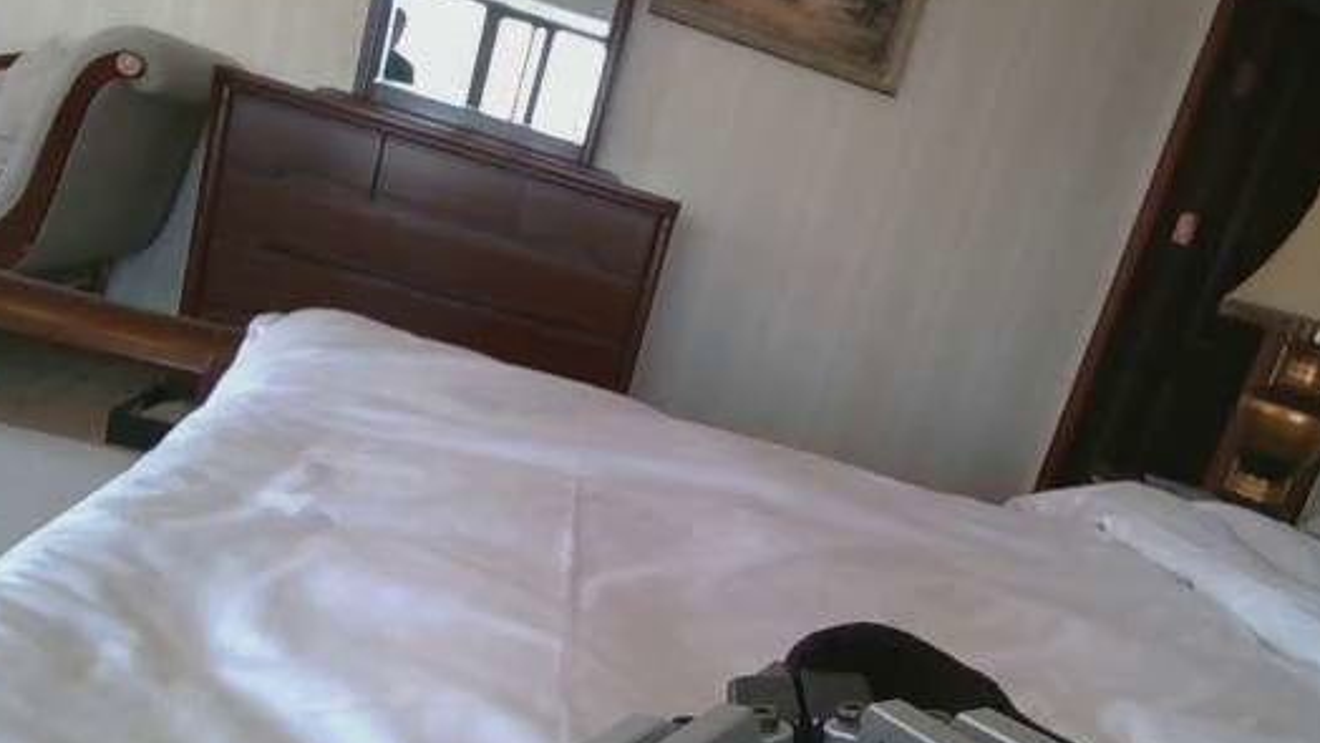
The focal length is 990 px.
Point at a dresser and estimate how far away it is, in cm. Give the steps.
Position in the image: (348, 205)
Endpoints: (203, 191), (652, 297)
Size in the image = sqrt((652 - 203)**2 + (297 - 191)**2) = 461 px
Real size ~ 112.7 cm
Depth = focal length * real size / size in the image = 990 * 112.7 / 461 = 242.0 cm
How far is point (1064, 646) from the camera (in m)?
0.796
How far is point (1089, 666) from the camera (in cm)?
76.6
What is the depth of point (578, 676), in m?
0.503
